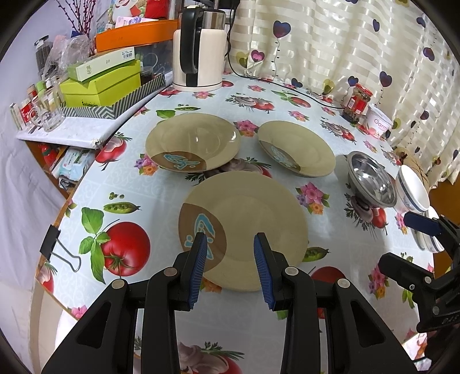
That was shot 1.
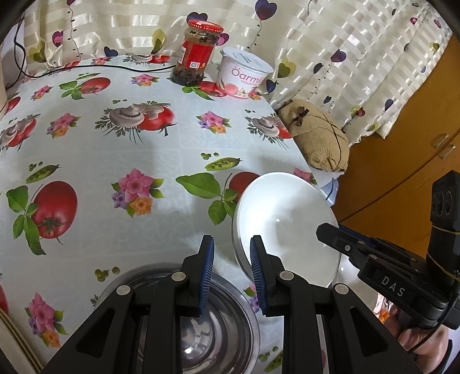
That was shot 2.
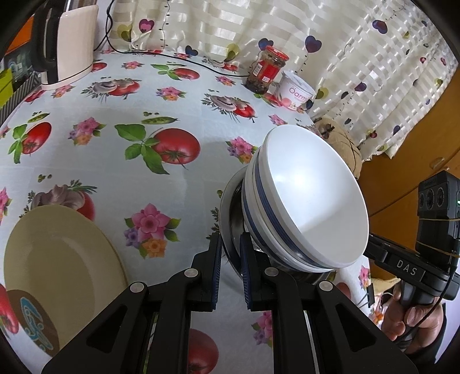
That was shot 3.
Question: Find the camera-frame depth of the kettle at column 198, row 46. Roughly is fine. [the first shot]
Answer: I'd say 30cm.

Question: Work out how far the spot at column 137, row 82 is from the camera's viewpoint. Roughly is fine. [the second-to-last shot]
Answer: It's roughly 28cm from the lens.

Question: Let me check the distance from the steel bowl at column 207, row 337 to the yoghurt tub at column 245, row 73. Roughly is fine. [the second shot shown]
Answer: About 40cm.

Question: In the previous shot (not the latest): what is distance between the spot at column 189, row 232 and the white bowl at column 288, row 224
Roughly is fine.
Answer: ~10cm

